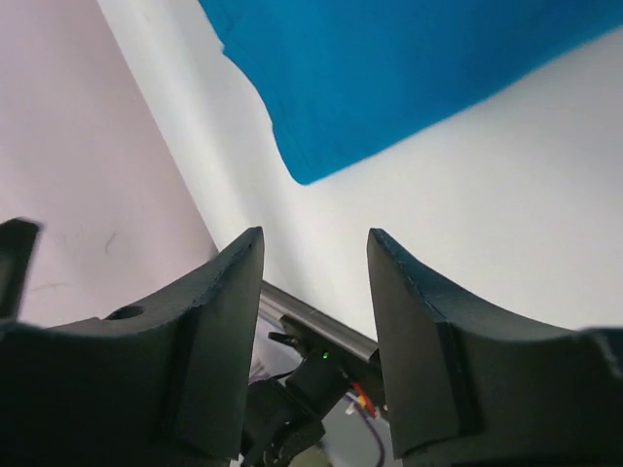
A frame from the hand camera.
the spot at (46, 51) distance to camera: 45.3 centimeters
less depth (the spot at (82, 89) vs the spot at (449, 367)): The spot at (449, 367)
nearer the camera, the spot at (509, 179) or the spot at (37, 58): The spot at (509, 179)
